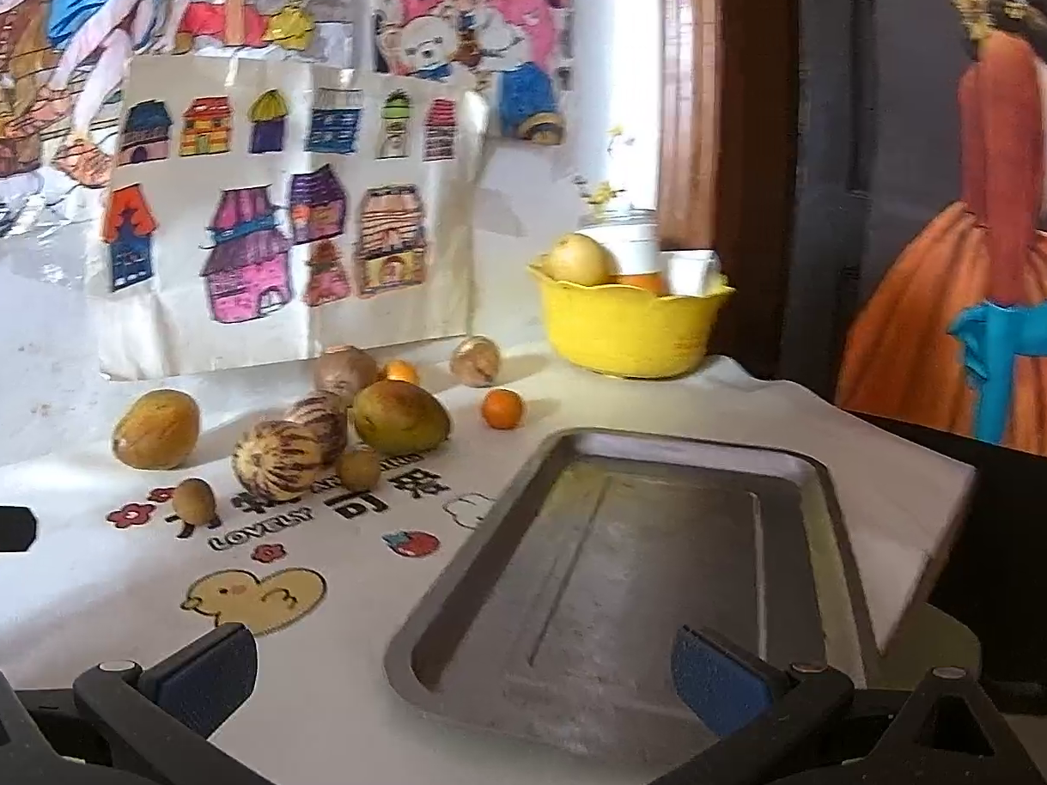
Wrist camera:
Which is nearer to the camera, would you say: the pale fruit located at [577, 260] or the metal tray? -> the metal tray
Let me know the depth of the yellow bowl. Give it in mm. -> 569 millimetres
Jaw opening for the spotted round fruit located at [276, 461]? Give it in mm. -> 53 millimetres
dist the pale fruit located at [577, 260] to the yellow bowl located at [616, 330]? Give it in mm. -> 74 millimetres
